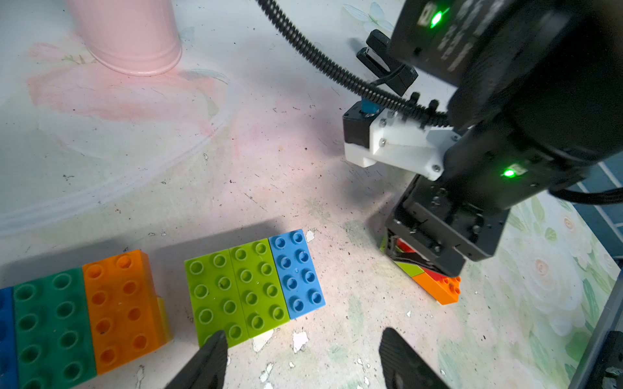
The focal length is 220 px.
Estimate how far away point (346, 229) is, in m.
0.25
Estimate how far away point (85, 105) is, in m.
0.21
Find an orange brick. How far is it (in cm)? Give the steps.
Pixel: (128, 331)
Edges: (107, 258), (134, 358)
Size in the image = √((134 - 107)² + (358 - 258)²) = 104 px
Physical size ≈ 6.2 cm
Distance = focal length · physical size / size in the image = 220 · 6.2 / 104 = 13.1 cm
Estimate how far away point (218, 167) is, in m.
0.23
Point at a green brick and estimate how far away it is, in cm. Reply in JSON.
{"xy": [215, 300], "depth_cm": 15.6}
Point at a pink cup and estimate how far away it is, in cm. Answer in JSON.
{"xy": [128, 30], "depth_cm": 20.3}
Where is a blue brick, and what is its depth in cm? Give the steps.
Pixel: (303, 296)
Edges: (279, 279), (314, 269)
Size in the image = √((314 - 279)² + (279 - 269)²) = 36 px
Physical size ≈ 3.0 cm
Distance = focal length · physical size / size in the image = 220 · 3.0 / 36 = 18.3 cm
